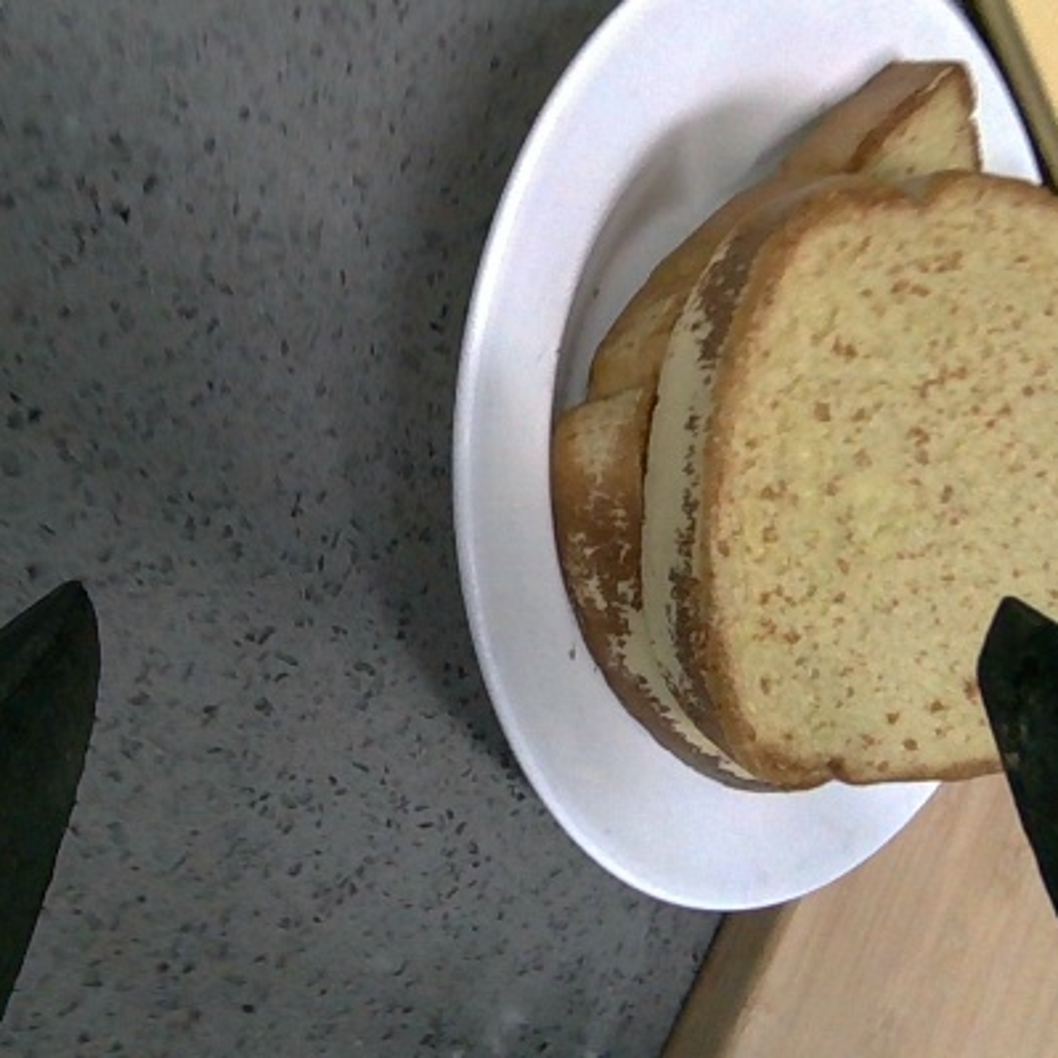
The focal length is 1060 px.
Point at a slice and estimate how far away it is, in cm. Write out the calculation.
Location: (953, 380)
Edge pixels: (883, 779), (972, 176)
Size in pixels = √((972 - 883)² + (779 - 176)²) = 610 px
True size ≈ 10.4 cm
Depth = focal length · true size / size in pixels = 1060 · 10.4 / 610 = 18.1 cm
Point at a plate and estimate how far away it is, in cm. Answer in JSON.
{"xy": [775, 17], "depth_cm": 20.0}
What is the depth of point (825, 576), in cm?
17.0
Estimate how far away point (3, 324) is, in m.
0.146
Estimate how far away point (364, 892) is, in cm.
18.7
